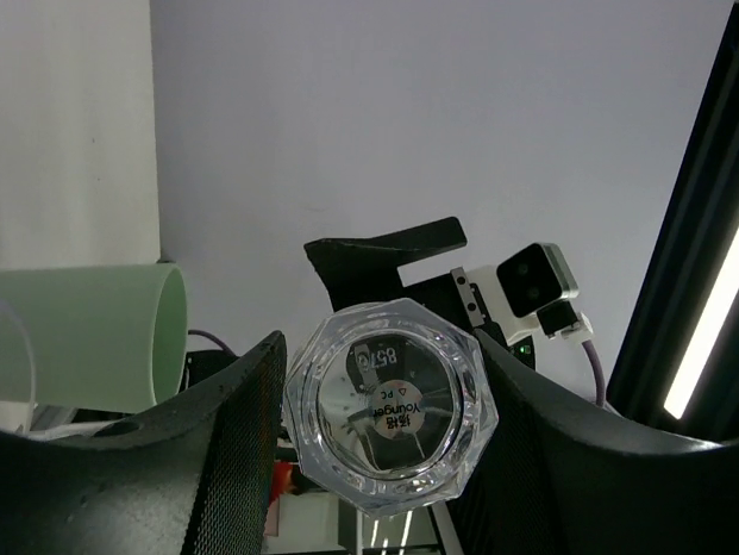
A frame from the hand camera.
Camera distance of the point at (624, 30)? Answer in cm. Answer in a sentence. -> The camera sees the point at (624, 30) at a depth of 75.8 centimeters.
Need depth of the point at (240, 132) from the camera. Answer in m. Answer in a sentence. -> The point at (240, 132) is at a depth of 0.743 meters.
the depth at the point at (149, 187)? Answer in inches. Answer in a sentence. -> The point at (149, 187) is at a depth of 25.4 inches.
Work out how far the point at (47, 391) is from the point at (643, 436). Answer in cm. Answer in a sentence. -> The Euclidean distance from the point at (47, 391) to the point at (643, 436) measures 27.0 centimeters.
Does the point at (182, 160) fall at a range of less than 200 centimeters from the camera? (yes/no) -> Yes.
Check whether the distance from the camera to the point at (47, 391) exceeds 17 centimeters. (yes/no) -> Yes.
